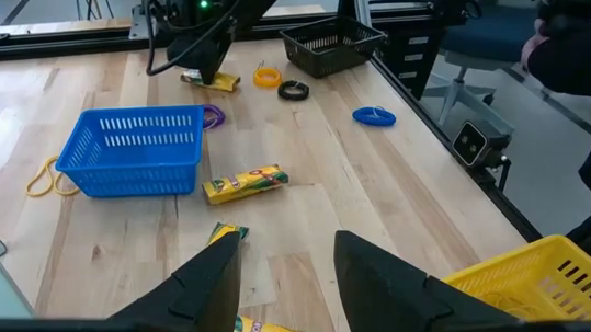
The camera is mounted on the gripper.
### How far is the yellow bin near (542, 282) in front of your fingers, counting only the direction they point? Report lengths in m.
0.175 metres

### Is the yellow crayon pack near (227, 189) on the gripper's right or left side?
left

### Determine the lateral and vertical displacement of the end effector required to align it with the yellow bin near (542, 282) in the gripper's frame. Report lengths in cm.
24.8 centimetres right, 14.0 centimetres down

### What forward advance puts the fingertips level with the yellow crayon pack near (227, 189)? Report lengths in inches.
10.8 inches

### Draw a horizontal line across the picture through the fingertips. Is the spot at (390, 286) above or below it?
below

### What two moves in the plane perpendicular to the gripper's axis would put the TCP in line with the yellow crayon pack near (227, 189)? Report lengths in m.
0.046 metres left, 0.088 metres down

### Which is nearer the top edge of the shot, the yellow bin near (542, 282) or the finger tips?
the finger tips

